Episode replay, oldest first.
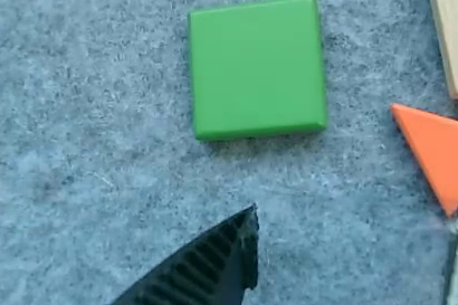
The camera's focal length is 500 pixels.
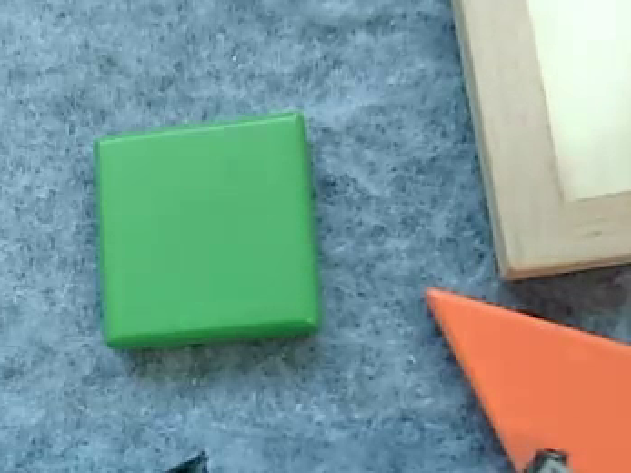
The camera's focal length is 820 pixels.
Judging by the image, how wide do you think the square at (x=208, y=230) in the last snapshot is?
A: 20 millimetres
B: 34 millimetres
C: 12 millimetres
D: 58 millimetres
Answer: B: 34 millimetres
